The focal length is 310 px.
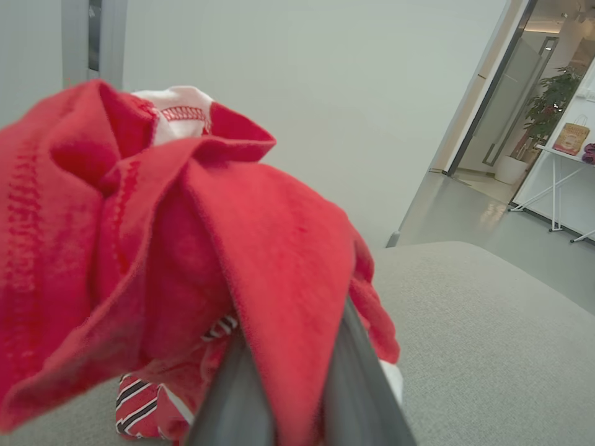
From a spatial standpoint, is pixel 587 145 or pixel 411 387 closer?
pixel 411 387

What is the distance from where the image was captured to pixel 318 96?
0.714 metres

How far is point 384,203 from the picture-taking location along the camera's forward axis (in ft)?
3.530

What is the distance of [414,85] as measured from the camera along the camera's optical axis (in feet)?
2.810

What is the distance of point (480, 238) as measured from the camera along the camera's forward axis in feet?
7.188

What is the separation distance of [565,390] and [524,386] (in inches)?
3.38

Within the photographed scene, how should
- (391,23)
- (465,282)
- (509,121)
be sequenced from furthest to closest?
(509,121), (391,23), (465,282)

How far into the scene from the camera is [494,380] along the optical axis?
40.0 centimetres

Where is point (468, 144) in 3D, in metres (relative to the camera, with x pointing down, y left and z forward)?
(-0.950, -2.062, 3.700)

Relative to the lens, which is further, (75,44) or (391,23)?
(391,23)

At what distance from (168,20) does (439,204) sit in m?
2.599

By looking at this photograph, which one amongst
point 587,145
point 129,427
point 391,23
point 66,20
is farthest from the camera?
point 587,145

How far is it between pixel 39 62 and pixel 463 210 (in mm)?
2899

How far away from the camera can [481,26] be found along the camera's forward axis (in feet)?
2.859

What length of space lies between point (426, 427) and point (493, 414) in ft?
0.341

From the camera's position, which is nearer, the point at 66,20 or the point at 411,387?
the point at 411,387

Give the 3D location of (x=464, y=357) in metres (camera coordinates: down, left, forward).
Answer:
(0.186, -0.230, 0.422)

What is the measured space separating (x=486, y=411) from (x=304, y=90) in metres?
0.651

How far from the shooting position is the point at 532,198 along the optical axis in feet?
10.146

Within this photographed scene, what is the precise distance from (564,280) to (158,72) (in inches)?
97.88

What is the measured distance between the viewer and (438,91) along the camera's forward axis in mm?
923

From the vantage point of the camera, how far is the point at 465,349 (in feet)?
1.437

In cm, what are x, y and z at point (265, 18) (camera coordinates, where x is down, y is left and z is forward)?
(-38.8, 6.0, 56.6)
